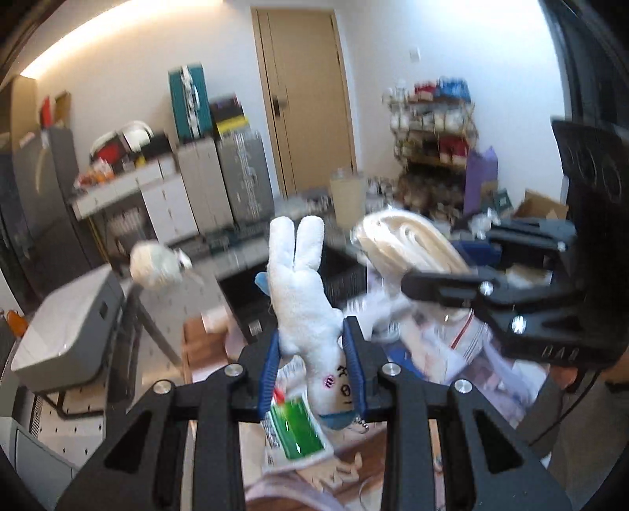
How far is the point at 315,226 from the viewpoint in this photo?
0.432ft

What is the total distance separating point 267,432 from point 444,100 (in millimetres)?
1728

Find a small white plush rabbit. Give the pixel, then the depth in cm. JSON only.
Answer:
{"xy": [303, 291], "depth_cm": 11.1}

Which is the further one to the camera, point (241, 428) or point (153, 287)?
point (153, 287)

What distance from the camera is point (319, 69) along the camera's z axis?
188.8cm

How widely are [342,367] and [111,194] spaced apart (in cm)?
194.3

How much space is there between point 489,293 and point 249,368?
112 millimetres

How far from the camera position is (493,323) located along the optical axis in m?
0.083

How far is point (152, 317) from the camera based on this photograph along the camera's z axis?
3.378 feet

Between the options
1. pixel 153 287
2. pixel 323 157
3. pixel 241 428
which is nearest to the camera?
pixel 241 428

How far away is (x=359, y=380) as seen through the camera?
0.252 feet

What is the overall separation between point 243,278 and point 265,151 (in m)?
2.096

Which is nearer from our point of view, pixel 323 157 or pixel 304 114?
pixel 304 114

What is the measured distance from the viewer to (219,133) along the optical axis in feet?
5.034

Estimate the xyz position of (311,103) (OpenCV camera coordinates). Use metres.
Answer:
(-0.009, -1.572, 2.052)

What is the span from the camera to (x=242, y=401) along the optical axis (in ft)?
0.218

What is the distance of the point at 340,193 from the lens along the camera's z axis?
0.516 m

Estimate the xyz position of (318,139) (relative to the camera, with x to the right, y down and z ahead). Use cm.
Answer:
(6.0, -125.5, 227.0)
